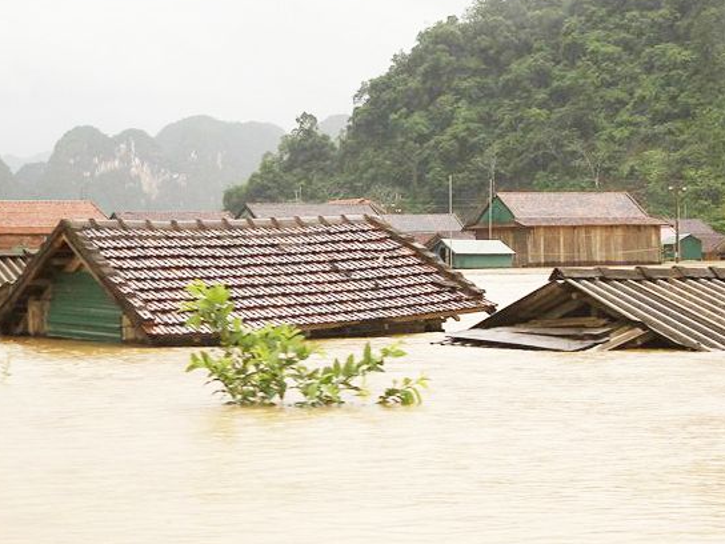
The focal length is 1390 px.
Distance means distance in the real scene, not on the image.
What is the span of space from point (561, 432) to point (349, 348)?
7.99 meters

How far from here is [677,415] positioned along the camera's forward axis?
9.96 m

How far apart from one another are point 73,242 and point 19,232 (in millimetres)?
49446

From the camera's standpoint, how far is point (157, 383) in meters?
12.9

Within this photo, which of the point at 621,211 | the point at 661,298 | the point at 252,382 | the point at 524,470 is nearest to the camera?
the point at 524,470

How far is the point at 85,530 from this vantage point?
6.10 meters

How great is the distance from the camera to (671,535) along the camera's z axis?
579cm

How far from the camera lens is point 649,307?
1626cm

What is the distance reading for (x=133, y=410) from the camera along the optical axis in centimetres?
1085

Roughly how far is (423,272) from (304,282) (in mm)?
2251

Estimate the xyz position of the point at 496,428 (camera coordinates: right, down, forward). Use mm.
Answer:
(912, 1067, 9450)

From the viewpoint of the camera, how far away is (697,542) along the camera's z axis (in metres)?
5.65

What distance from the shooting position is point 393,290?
762 inches

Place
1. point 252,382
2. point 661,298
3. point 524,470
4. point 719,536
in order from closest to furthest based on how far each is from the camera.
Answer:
point 719,536, point 524,470, point 252,382, point 661,298

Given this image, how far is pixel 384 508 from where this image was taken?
21.4 feet

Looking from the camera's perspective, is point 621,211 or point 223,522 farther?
point 621,211

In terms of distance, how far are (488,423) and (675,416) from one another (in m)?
1.35

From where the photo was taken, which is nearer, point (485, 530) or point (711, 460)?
point (485, 530)

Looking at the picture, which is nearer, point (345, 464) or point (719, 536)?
point (719, 536)

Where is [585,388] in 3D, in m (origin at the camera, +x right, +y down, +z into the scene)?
(1.92, 1.00, 11.90)

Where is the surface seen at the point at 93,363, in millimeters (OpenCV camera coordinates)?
(-2928, 997, 15234)

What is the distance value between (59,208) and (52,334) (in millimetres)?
51803

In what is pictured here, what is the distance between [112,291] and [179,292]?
83 cm
